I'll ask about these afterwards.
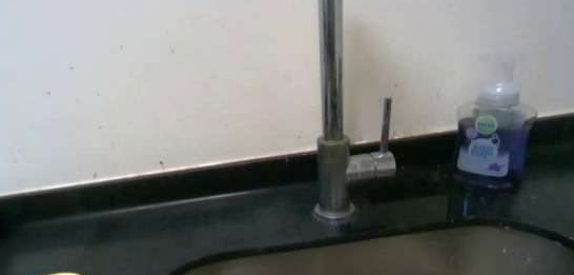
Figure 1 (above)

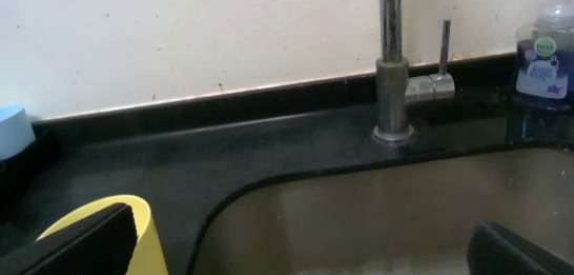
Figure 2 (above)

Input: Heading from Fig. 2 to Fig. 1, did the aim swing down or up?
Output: Up.
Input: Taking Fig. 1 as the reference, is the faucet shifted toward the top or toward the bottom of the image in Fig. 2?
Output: Toward the top.
